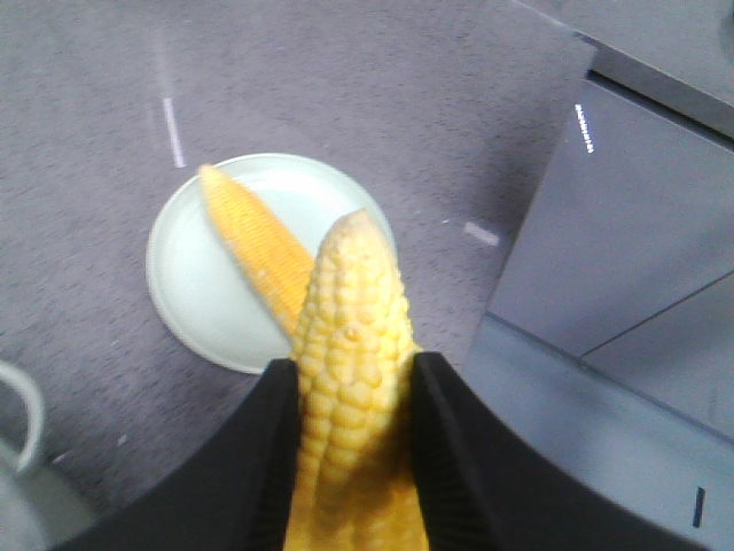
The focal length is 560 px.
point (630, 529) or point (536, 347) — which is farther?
point (536, 347)

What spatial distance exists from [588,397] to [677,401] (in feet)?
0.575

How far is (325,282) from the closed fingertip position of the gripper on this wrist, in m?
0.025

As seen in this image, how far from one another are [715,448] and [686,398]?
0.207 meters

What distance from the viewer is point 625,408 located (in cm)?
129.4

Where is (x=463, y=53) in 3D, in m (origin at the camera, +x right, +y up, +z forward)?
(0.118, 0.217, 0.616)

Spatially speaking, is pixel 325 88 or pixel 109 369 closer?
pixel 109 369

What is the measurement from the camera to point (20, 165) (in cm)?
46.9

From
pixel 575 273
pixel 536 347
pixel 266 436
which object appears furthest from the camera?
pixel 536 347

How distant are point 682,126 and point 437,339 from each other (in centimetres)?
41.3

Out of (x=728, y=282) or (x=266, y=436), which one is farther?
(x=728, y=282)

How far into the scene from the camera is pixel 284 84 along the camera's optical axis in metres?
0.555

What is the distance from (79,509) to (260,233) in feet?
0.682

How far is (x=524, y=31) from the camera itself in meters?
0.652

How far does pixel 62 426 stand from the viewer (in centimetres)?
37.4

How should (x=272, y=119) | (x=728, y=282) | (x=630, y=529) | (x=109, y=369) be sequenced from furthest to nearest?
(x=728, y=282) → (x=272, y=119) → (x=109, y=369) → (x=630, y=529)

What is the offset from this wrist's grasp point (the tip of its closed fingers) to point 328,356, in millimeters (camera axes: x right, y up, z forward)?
(-6, 9, -3)

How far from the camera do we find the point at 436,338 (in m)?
0.446

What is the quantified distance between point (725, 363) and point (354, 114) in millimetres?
879

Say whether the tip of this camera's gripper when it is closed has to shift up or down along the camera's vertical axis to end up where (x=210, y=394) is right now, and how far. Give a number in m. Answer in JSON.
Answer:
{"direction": "down", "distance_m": 0.070}

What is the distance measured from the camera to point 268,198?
1.531 ft

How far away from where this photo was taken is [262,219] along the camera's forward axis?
419 mm

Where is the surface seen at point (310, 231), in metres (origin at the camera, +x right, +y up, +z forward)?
(-0.037, 0.018, 0.460)

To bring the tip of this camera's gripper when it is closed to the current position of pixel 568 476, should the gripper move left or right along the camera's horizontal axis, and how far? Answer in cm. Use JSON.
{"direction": "right", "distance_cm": 2.8}

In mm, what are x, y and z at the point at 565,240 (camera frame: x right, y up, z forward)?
(343, 20, 922)

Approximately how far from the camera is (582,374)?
132.0 centimetres

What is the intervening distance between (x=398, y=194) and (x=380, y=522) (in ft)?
1.339
